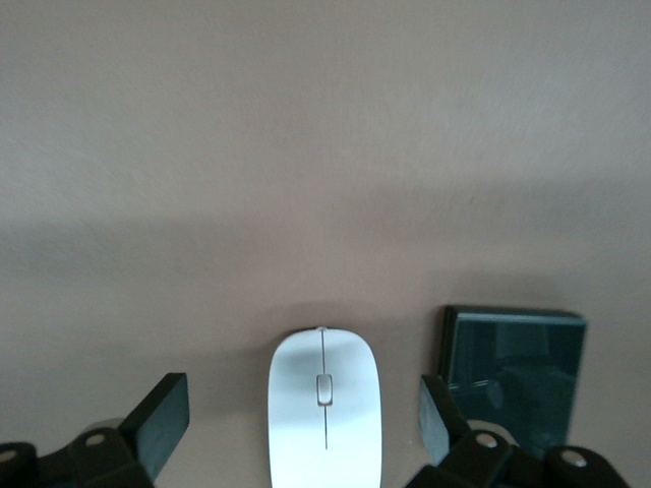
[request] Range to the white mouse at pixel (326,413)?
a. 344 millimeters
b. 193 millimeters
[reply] b
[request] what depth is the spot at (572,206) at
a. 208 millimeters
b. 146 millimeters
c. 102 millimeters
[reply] a
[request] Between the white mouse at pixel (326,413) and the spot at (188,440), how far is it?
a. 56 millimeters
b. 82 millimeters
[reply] b
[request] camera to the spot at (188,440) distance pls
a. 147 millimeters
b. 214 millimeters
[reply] b
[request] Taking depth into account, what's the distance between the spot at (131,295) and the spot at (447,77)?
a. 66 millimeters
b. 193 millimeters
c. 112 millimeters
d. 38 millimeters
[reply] b
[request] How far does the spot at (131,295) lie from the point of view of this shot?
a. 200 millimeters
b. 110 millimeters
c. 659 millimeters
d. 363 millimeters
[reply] a
